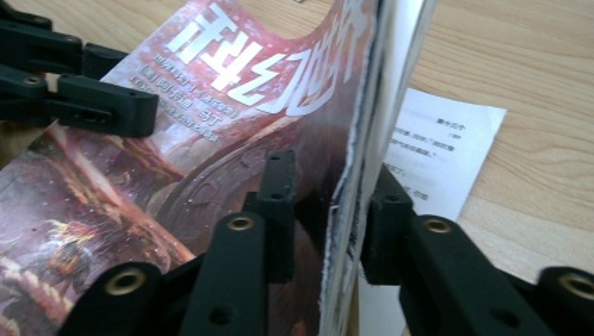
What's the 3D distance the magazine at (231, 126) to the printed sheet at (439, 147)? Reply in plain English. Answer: The magazine at (231, 126) and the printed sheet at (439, 147) are 10.6 cm apart.
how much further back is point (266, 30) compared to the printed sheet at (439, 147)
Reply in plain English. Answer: Along the optical axis, point (266, 30) is offset behind the printed sheet at (439, 147) by 5.5 cm.
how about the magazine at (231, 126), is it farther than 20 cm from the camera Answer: No.
